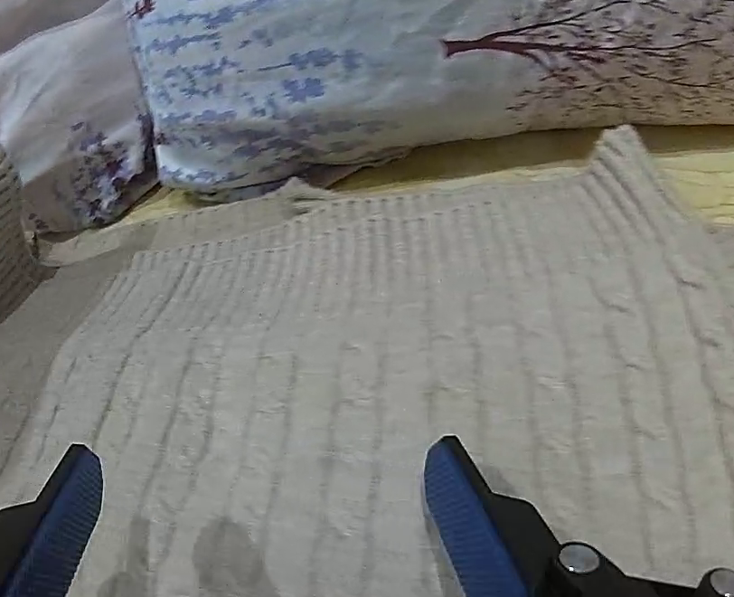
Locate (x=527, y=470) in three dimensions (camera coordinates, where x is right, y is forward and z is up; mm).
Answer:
(43, 137, -44)

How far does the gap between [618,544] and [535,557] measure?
0.06 m

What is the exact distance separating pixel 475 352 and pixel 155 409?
10.5 cm

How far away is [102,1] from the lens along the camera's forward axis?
9.26 inches

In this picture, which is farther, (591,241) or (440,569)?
(591,241)

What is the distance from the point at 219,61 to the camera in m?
0.21

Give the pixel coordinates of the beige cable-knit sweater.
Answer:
[357, 442]

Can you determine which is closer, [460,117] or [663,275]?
[663,275]

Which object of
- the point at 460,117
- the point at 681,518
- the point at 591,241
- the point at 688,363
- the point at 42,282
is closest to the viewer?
the point at 681,518

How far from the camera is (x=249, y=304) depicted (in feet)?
0.67

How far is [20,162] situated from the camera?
24.6cm

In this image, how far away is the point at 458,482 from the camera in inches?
4.13

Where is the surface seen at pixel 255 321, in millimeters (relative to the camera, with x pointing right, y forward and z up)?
(-40, 195, -8)

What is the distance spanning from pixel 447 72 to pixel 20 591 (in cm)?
20.4

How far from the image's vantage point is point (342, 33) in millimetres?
194

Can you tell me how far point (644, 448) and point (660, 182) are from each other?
0.309 feet

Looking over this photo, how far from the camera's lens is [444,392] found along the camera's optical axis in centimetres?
15.8

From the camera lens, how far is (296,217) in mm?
233
